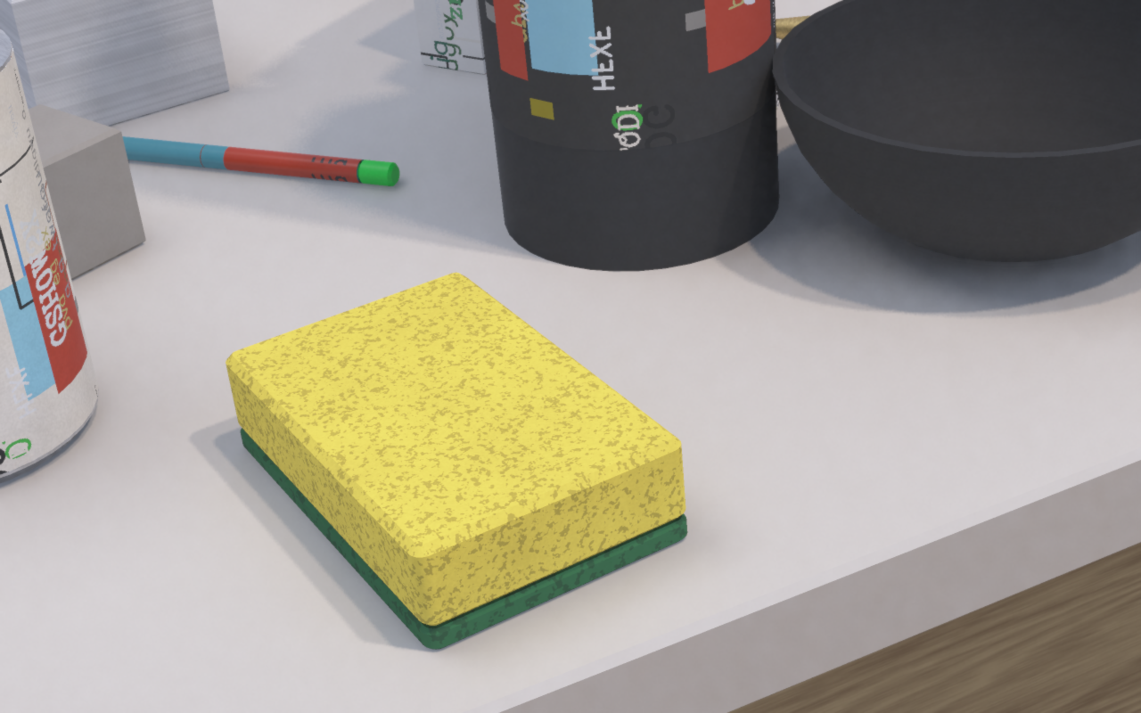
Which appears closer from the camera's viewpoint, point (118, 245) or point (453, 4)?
point (118, 245)

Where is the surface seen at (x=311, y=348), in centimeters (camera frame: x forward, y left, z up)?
(48.9, 6.7, 0.2)

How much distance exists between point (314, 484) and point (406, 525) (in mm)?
47

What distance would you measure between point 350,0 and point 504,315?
13.32 inches

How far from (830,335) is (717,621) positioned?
126 mm

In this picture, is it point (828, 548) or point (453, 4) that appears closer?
point (828, 548)

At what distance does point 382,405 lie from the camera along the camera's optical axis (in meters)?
0.462

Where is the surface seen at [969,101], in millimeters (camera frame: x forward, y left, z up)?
(614, -129, 83)

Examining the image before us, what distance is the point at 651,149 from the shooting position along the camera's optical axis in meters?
0.549

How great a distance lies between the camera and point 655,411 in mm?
502

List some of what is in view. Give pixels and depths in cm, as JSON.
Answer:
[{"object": "bowl", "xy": [973, 104], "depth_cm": 61.4}, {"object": "sponge", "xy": [457, 455], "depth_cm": 44.0}]

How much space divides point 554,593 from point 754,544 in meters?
0.050

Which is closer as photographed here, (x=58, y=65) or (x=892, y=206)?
(x=892, y=206)

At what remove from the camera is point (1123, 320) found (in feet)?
1.708

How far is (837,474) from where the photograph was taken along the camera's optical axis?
470 millimetres

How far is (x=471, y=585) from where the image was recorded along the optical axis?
42.1cm

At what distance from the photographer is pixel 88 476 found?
1.638ft

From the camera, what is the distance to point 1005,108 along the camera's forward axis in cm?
61.3
